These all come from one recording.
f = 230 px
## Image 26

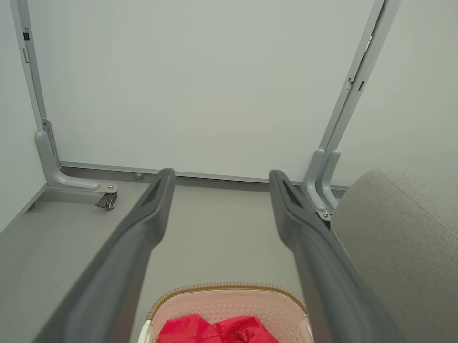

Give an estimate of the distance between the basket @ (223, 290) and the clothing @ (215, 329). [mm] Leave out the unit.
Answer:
94
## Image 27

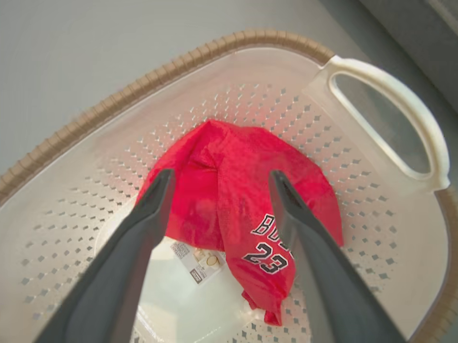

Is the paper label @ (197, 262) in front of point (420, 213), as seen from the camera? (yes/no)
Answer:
no
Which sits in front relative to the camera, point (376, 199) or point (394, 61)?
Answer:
point (376, 199)
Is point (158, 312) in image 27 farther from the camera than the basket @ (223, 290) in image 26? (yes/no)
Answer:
no
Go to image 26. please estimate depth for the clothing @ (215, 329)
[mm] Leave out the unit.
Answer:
474
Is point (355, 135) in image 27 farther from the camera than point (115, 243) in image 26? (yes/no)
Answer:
yes
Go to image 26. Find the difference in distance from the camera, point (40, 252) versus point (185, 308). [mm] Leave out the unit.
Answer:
135
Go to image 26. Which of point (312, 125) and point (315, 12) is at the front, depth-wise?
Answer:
point (315, 12)
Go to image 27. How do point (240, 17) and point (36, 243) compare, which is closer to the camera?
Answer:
point (36, 243)
